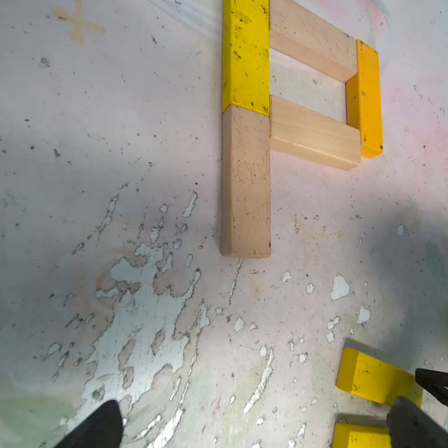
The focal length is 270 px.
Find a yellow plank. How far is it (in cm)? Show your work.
Pixel: (362, 87)
Edges: (360, 41), (366, 157)
Size in the image = √((366 − 360)² + (157 − 41)²) = 116 px
Actual size ≈ 9.6 cm
Depth = focal length × actual size ÷ size in the image = 270 × 9.6 ÷ 116 = 22.3 cm
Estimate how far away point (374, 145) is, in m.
0.235
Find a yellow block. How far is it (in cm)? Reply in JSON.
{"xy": [368, 378], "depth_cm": 20.7}
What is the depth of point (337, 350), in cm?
21.3
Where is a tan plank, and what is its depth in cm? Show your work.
Pixel: (303, 36)
Edges: (295, 58), (320, 18)
Size in the image = √((320 − 295)² + (58 − 18)²) = 47 px
Actual size ≈ 3.7 cm
Depth = focal length × actual size ÷ size in the image = 270 × 3.7 ÷ 47 = 21.3 cm
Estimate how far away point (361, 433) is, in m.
0.200
